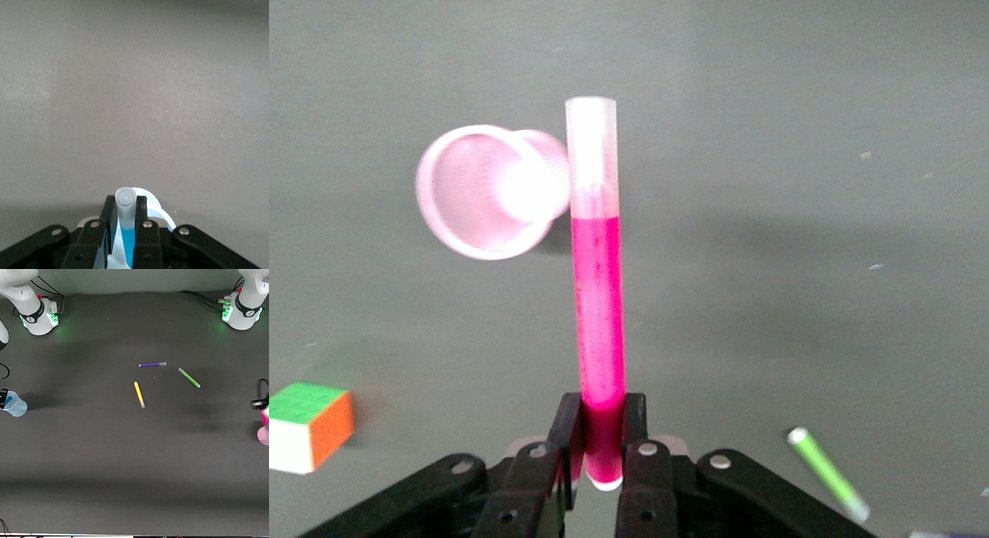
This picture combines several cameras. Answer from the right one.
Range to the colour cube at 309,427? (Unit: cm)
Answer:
about 42.4 cm
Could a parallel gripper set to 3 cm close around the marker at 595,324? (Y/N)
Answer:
Y
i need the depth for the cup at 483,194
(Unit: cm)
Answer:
about 37.5 cm
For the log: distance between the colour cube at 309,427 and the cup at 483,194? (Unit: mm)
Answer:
about 294 mm
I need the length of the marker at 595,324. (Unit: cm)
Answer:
about 13.1 cm
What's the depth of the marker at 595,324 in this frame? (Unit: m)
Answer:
about 0.142 m
